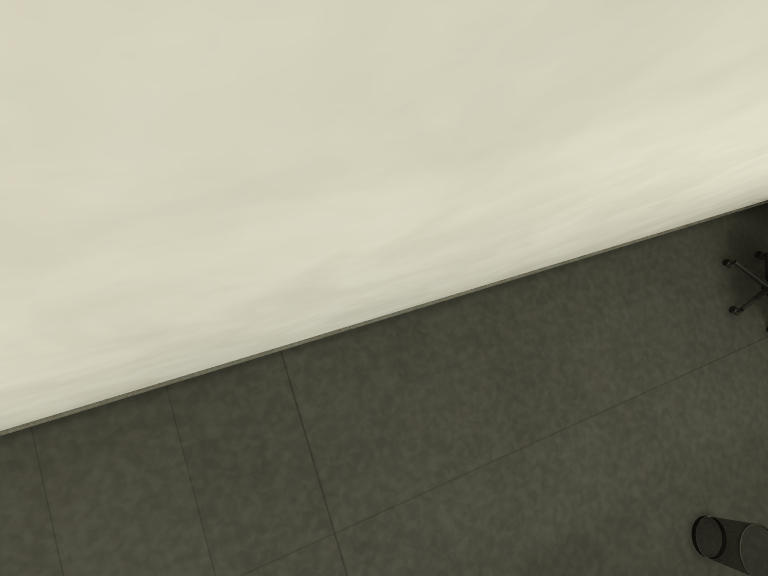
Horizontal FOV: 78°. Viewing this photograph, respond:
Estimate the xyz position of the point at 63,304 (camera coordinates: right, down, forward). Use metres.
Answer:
(-0.392, 0.020, 0.580)

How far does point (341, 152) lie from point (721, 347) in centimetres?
336.4

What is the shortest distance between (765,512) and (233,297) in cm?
341.0

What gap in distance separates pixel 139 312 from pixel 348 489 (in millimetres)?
1673

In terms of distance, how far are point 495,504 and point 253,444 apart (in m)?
1.204

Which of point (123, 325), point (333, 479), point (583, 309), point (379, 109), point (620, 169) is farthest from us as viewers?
point (583, 309)

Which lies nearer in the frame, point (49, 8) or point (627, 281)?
point (49, 8)

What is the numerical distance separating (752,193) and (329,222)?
8.428 feet

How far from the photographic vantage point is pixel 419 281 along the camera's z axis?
4.834 feet

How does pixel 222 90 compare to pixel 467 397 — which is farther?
pixel 467 397

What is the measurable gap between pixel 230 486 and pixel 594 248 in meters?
2.095

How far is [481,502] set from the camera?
2.306 meters

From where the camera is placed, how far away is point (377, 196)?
0.567 metres

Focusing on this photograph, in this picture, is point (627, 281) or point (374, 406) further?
point (627, 281)

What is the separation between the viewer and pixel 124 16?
215mm

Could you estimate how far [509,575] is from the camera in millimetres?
2264

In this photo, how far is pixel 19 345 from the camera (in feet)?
2.288

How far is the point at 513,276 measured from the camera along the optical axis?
2557 millimetres

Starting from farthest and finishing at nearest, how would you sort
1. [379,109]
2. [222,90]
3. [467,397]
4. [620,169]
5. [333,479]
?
1. [467,397]
2. [333,479]
3. [620,169]
4. [379,109]
5. [222,90]

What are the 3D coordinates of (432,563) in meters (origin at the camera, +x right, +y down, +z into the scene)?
(0.222, 1.264, 2.176)

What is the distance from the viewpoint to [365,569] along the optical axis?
2.090 metres

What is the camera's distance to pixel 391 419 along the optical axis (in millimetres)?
2273

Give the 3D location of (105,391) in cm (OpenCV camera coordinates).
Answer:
(-95.3, 35.4, 162.3)
